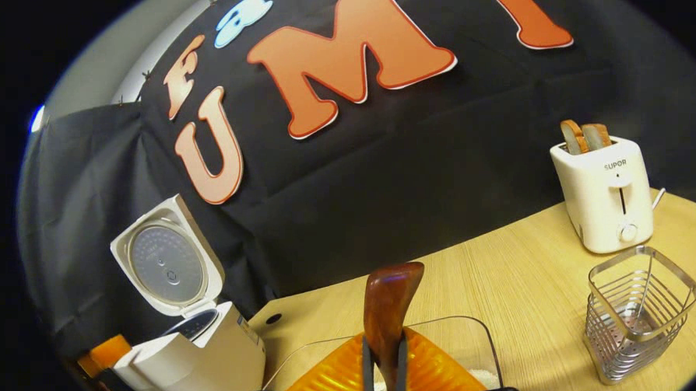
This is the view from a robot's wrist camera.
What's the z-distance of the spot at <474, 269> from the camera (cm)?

38.8

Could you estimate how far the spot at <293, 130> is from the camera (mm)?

514

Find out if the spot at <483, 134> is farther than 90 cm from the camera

No

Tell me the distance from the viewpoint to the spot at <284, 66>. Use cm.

47.0

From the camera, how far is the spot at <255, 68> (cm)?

49.3

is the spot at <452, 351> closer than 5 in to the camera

No

